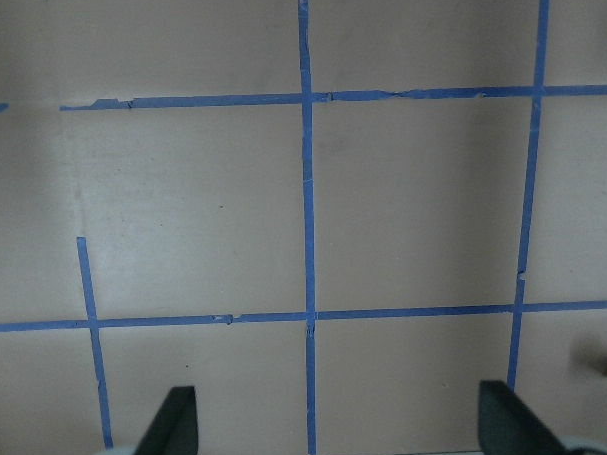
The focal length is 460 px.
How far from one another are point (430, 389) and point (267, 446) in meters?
0.21

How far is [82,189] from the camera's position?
48.7cm

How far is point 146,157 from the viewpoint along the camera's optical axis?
1.580 ft

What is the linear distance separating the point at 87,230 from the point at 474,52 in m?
0.45

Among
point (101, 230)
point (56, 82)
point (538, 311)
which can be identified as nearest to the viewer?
point (56, 82)

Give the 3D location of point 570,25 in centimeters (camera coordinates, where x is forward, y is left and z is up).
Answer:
(46.4, -27.0, 20.5)

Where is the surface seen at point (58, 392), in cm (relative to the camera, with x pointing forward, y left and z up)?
(54.4, 28.8, -19.4)

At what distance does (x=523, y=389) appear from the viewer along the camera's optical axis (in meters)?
0.56

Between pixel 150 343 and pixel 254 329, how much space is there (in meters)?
0.12

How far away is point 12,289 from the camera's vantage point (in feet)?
1.68

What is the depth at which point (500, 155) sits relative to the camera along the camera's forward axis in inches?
19.43

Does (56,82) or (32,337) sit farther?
(32,337)

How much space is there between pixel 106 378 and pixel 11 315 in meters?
0.13

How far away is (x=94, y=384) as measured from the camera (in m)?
0.54

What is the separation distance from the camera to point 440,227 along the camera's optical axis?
0.51 m

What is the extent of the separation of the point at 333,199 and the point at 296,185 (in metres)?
0.04

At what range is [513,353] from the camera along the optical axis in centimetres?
55.0

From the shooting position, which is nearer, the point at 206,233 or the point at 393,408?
the point at 206,233

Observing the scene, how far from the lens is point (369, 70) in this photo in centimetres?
46.8

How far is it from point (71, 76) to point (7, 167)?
0.12 m

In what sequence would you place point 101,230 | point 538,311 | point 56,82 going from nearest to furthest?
point 56,82 → point 101,230 → point 538,311

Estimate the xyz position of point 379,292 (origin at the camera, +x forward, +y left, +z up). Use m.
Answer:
(0.527, -0.086, -0.074)
